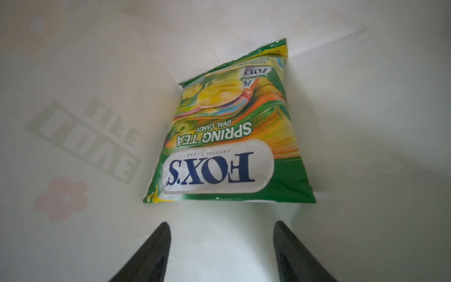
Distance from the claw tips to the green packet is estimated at 5 centimetres.
